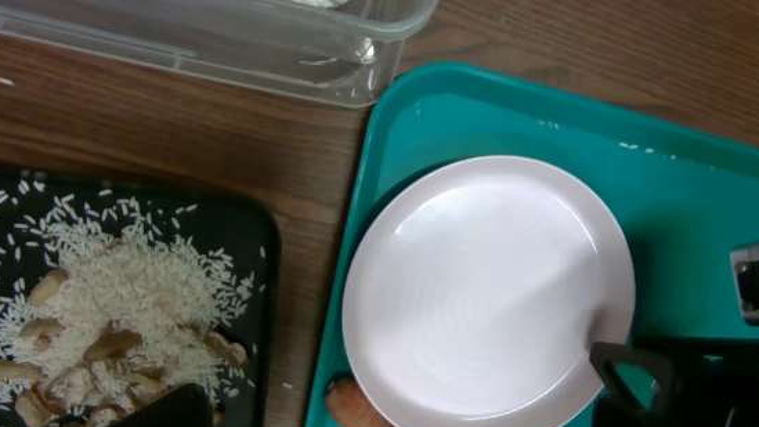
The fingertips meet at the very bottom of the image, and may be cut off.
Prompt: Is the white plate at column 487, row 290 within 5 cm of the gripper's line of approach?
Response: nope

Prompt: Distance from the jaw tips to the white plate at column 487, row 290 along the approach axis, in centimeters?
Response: 17.7 cm

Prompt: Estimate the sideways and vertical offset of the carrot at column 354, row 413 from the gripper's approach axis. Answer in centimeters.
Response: left: 2.9 cm, down: 13.2 cm

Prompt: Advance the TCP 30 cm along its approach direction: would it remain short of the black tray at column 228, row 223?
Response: nope

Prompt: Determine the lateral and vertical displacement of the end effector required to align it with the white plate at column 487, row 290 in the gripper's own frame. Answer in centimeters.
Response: right: 5.3 cm, down: 7.9 cm

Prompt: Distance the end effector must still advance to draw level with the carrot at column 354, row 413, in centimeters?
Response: 12.5 cm

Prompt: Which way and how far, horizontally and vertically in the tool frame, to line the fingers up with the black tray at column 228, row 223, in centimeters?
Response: left: 10.0 cm, down: 2.7 cm

